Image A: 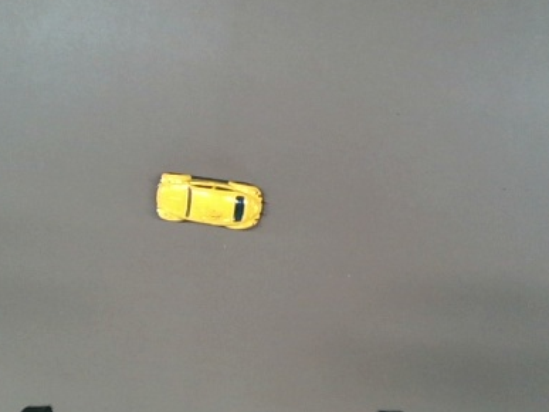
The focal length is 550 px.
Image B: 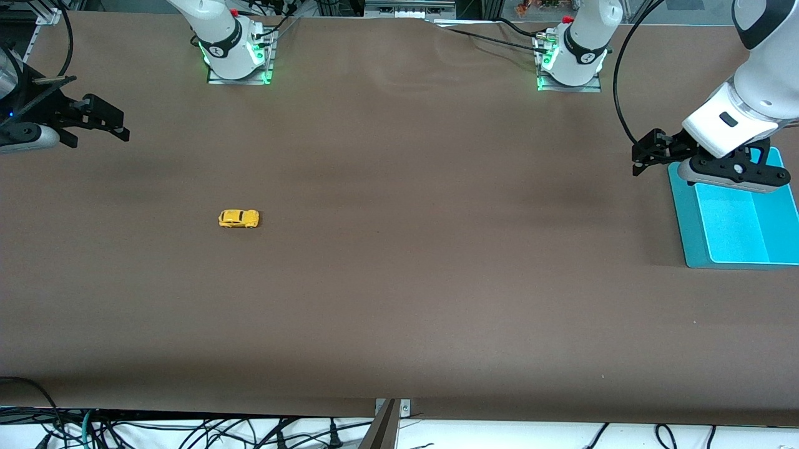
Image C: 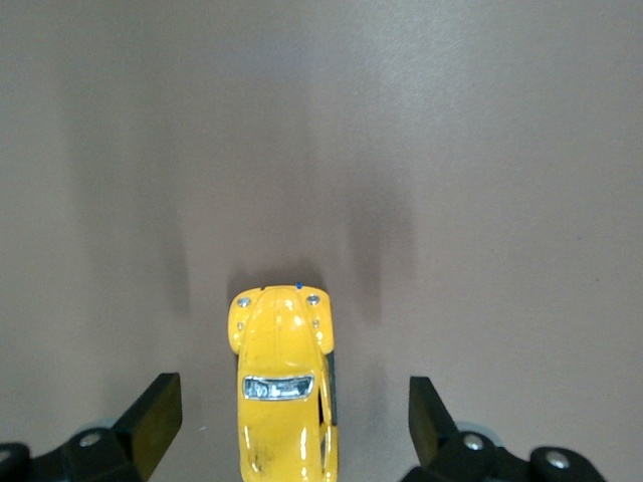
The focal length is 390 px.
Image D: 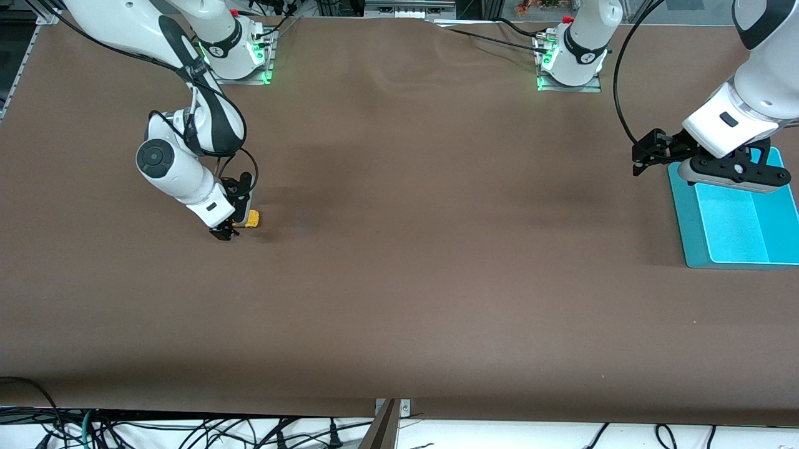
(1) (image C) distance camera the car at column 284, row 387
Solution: about 16.4 centimetres
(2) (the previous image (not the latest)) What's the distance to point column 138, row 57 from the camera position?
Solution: about 18.2 centimetres
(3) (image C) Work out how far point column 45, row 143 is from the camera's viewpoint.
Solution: about 18.7 centimetres
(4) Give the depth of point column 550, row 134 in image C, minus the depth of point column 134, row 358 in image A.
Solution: -41.9 centimetres
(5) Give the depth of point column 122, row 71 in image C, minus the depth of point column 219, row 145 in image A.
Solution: -37.9 centimetres
